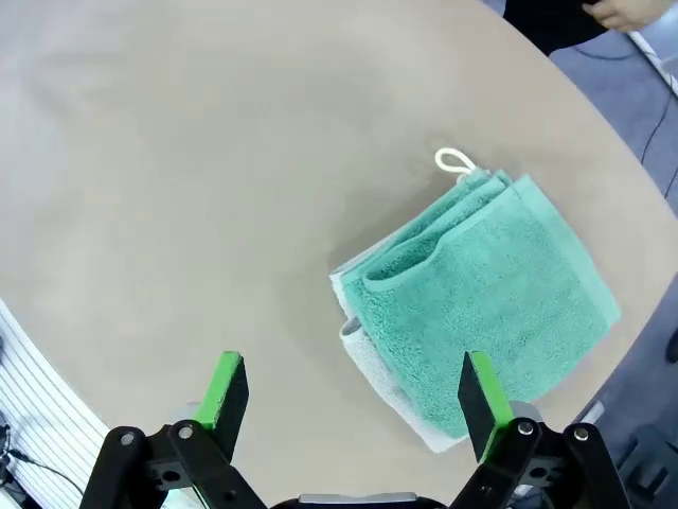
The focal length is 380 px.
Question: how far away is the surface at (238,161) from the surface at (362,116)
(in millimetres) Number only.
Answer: 114

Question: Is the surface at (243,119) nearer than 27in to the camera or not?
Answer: Yes.

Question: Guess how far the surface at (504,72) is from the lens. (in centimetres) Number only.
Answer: 30.7

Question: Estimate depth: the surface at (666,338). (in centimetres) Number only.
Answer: 116.9

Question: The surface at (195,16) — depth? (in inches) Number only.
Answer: 12.2

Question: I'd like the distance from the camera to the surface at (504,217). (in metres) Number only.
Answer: 0.273

